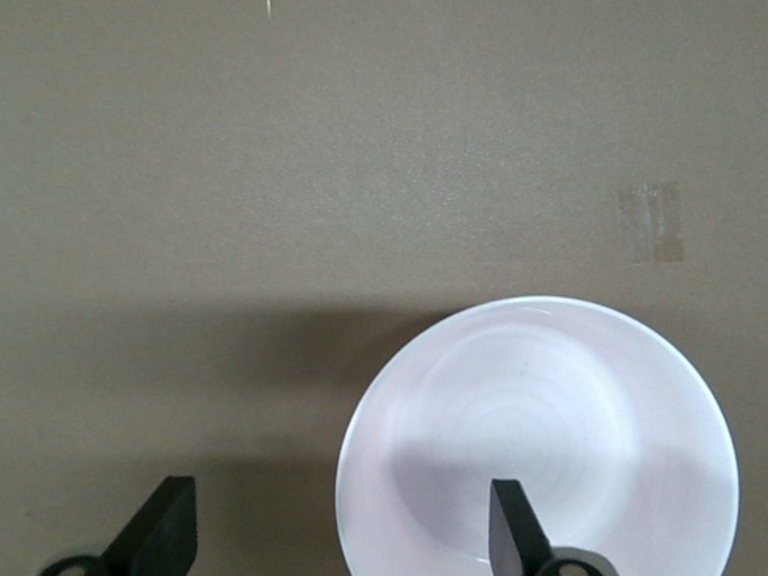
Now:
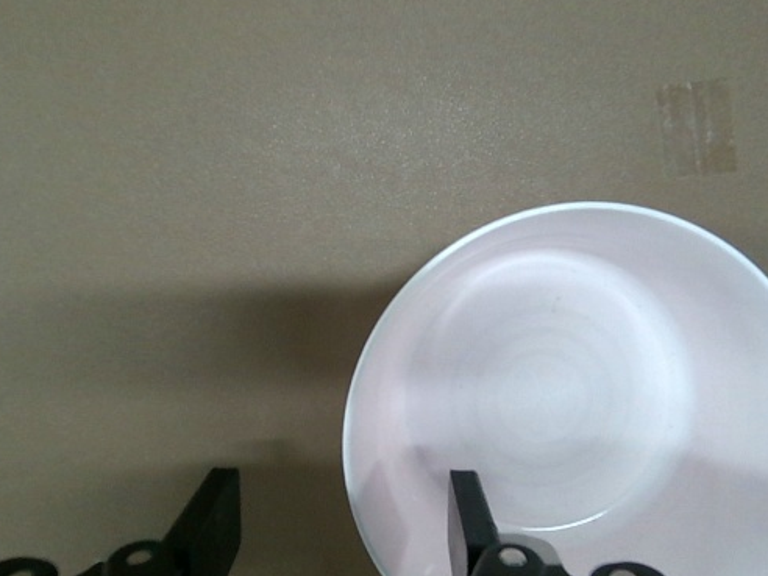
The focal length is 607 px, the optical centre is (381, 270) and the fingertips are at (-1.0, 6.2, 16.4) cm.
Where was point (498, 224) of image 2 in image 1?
[480, 307]
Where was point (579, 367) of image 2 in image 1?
[542, 422]
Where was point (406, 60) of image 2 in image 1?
[405, 154]
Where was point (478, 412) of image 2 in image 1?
[452, 453]
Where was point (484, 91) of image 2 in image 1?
[471, 183]
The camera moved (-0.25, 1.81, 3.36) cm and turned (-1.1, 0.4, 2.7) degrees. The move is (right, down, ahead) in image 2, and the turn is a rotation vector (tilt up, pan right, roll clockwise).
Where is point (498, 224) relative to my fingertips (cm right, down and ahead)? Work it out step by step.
Match in image 1: (480, 307)
Lens distortion: small
With the camera's turn undone = (480, 307) rotated by (1.1, -0.4, -2.7) degrees = (477, 291)
Parallax in y = 291 - 224 = 67 px
Pixels from centre = 291 - 270 = 21 px
Depth = (focal length · move down - pixels from centre · move ahead) / parallax = (607 · 1.81 - 21 · 3.36) / 67 = (1098.67 - 70.56) / 67 = 1028.11 / 67 = 15.3 cm
Right of the camera = (x - centre x) · depth / focal length = (498 - 381) · 15.3 / 607 = 2.9 cm
Down from the camera = (y - centre y) · depth / focal length = (224 - 270) · 15.3 / 607 = -1.2 cm
Offset = (right, down, depth) - fingertips = (2.9, -1.2, 15.3) - (-1.0, 6.2, 16.4) = (3.9, -7.4, -1.1) cm
Between the fingers? no
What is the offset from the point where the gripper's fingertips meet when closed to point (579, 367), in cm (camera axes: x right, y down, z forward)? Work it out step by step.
Match in image 1: (542, 422)
Lens distortion: small
With the camera's turn undone = (542, 422) rotated by (1.1, -0.4, -2.7) degrees = (543, 402)
Parallax in x = 543 - 579 = -36 px
Pixels from centre = 543 - 381 = 162 px
Depth = (focal length · move right - pixels from centre · move ahead) / parallax = (607 · (-0.25) - 162 · 3.36) / (-36) = (-151.75 - 544.32) / (-36) = -696.07 / (-36) = 19.3 cm
Right of the camera = (x - centre x) · depth / focal length = (579 - 381) · 19.3 / 607 = 6.3 cm
Down from the camera = (y - centre y) · depth / focal length = (367 - 270) · 19.3 / 607 = 3.1 cm
Offset = (right, down, depth) - fingertips = (6.3, 3.1, 19.3) - (-1.0, 6.2, 16.4) = (7.3, -3.1, 2.9) cm
Between the fingers? no
